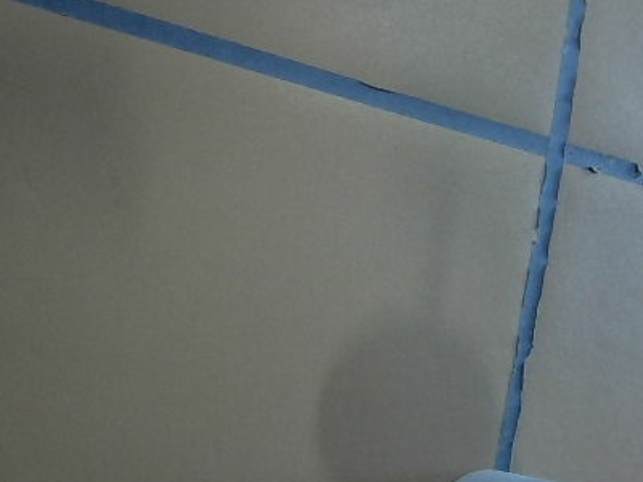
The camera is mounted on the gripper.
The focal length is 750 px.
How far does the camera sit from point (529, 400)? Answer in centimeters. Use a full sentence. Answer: Relative to the camera, point (529, 400) sits at a depth of 35.4 cm.
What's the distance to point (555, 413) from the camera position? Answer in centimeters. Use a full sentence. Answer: Point (555, 413) appears at a camera distance of 35.8 cm.
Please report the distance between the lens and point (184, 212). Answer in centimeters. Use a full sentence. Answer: From the viewpoint of this photo, point (184, 212) is 30.8 cm away.
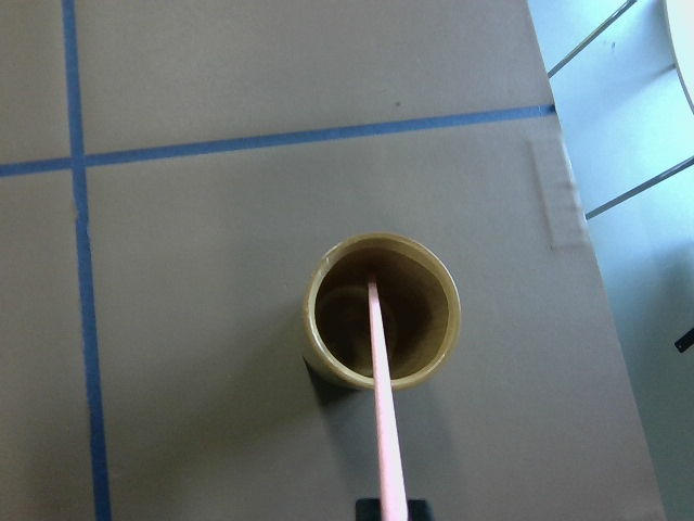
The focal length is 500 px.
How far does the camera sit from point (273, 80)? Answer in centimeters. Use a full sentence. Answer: Relative to the camera, point (273, 80) sits at a depth of 42.3 cm.
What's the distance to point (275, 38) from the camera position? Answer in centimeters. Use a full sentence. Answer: Point (275, 38) appears at a camera distance of 43.2 cm.
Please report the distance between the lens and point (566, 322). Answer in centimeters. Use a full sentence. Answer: From the viewpoint of this photo, point (566, 322) is 40.7 cm away.
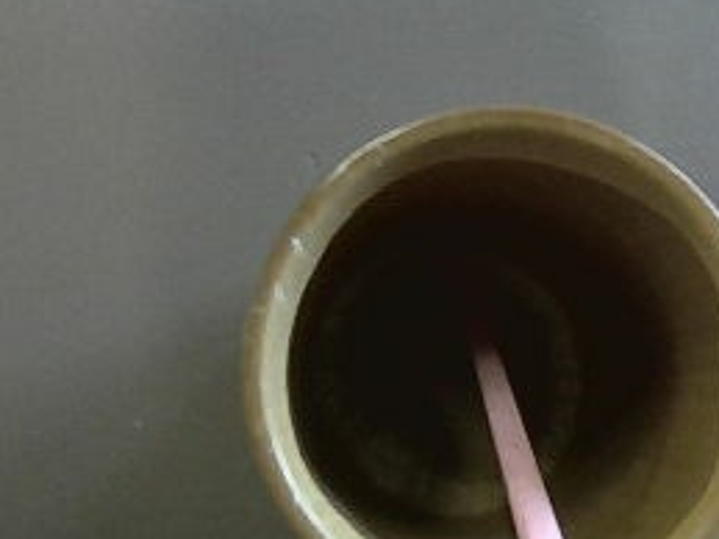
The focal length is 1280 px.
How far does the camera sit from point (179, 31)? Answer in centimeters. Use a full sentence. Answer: Relative to the camera, point (179, 31) sits at a depth of 33.5 cm.
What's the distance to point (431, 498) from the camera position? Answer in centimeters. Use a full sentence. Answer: Point (431, 498) appears at a camera distance of 31.7 cm.
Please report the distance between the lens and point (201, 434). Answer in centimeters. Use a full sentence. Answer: From the viewpoint of this photo, point (201, 434) is 32.6 cm away.
